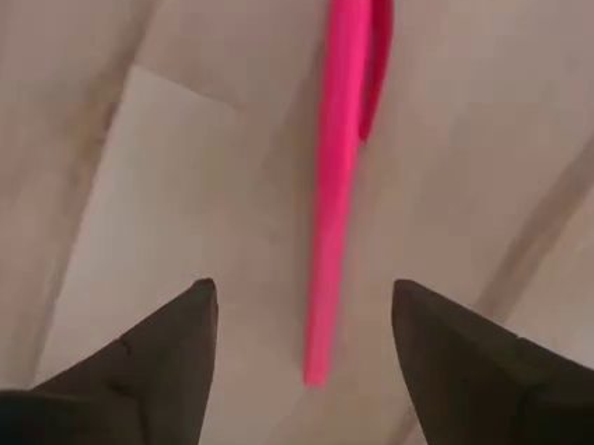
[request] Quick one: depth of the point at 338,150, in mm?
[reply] 134 millimetres
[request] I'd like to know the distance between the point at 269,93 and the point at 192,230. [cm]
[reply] 5.0 centimetres
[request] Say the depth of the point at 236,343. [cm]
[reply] 16.0 centimetres
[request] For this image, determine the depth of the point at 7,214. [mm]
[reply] 142 millimetres
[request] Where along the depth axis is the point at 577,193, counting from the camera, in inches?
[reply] 5.8 inches
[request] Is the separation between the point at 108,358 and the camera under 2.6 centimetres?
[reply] nope
